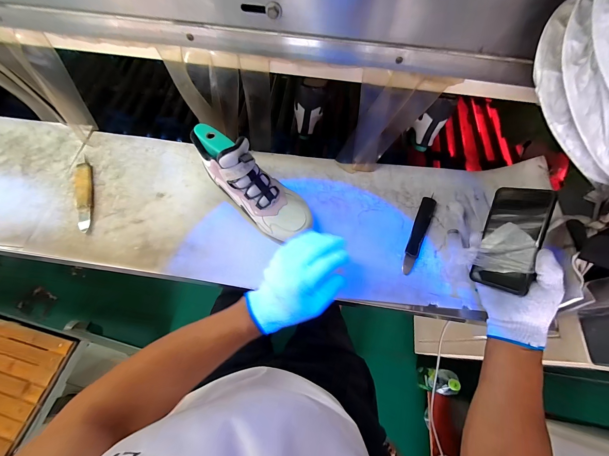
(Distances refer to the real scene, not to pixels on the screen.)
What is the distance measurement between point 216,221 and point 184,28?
31.5 centimetres

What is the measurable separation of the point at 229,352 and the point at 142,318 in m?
1.338

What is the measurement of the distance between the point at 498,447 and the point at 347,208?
414 mm

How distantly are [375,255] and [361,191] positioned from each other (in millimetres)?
141

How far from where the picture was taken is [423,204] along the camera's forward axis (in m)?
0.538

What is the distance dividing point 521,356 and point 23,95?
106.8 cm

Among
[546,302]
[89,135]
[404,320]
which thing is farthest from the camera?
[404,320]

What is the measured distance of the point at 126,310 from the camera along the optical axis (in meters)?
1.388

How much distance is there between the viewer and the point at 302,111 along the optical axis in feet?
1.968

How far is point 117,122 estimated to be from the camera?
2.266 feet

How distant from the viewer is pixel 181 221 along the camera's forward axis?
529 mm

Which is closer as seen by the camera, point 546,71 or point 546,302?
point 546,71

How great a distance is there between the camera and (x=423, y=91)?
0.420 metres

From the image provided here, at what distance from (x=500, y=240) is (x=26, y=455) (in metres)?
0.622

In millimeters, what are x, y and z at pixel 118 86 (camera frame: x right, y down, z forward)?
(-570, -436, 807)

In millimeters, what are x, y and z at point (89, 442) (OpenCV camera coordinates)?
(-228, 229, 280)

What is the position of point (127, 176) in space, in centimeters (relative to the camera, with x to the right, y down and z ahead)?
(-38.9, -11.4, 57.7)

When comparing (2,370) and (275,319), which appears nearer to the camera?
(275,319)

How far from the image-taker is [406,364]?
3.396 ft

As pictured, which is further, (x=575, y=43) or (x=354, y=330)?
(x=354, y=330)

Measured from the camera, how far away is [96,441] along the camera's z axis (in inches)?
11.23

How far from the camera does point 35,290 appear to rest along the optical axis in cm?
118.6

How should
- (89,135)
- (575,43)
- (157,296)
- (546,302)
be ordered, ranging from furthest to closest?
1. (157,296)
2. (89,135)
3. (546,302)
4. (575,43)
